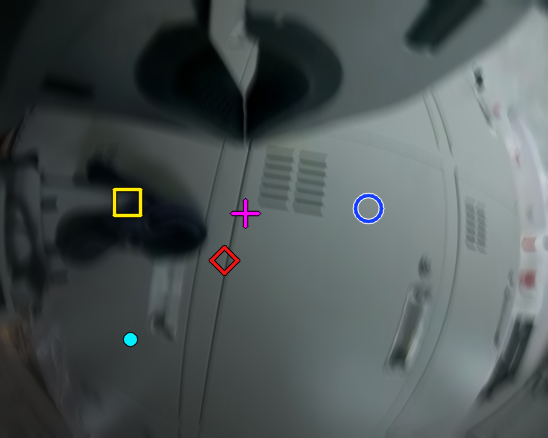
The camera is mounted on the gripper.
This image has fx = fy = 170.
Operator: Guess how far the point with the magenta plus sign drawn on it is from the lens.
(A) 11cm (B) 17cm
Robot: B
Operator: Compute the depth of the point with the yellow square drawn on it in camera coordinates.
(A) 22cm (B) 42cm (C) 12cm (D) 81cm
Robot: C
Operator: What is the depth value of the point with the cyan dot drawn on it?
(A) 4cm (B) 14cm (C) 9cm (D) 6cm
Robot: B
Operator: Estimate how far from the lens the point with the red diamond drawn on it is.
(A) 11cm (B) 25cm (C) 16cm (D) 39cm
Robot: C
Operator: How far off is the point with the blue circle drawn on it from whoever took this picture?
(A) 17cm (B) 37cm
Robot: A
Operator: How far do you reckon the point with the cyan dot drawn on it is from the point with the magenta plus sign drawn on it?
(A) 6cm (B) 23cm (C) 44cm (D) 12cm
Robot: B
